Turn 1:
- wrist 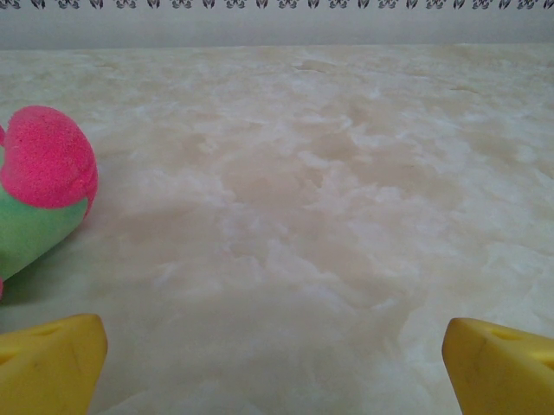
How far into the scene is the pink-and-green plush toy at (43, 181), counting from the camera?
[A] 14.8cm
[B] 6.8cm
A
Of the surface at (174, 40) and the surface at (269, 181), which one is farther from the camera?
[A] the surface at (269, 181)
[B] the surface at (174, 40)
B
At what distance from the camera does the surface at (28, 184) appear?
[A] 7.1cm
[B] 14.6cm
B
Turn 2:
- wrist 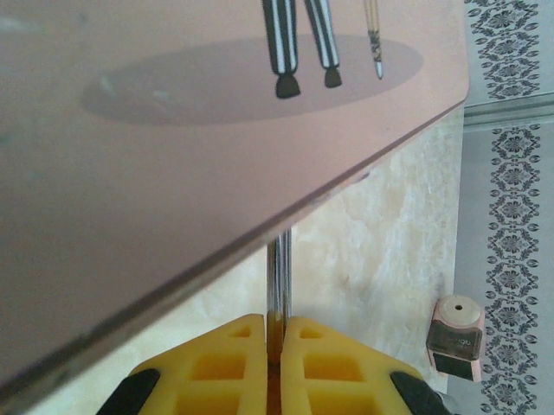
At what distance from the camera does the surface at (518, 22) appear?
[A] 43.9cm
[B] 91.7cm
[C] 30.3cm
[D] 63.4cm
A
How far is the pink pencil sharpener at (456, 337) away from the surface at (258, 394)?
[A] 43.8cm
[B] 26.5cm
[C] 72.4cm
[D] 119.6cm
A
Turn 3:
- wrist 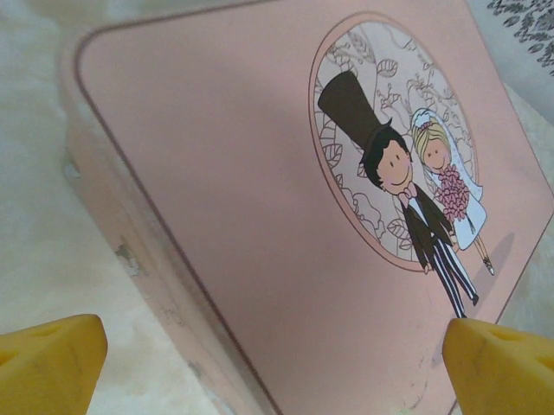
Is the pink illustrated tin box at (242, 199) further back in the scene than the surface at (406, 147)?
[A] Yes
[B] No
B
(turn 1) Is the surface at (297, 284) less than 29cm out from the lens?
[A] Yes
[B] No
A
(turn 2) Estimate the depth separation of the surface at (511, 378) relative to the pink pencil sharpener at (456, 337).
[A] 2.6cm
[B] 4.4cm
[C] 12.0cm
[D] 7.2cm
C
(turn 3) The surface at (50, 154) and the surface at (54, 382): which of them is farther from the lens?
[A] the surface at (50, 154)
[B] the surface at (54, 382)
A
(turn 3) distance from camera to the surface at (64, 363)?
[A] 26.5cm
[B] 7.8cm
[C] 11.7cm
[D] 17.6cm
B
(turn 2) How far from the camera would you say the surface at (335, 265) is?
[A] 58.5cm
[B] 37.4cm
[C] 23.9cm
C
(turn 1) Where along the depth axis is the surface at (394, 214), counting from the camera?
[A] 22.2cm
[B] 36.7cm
A
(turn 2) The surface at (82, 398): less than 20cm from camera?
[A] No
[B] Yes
B
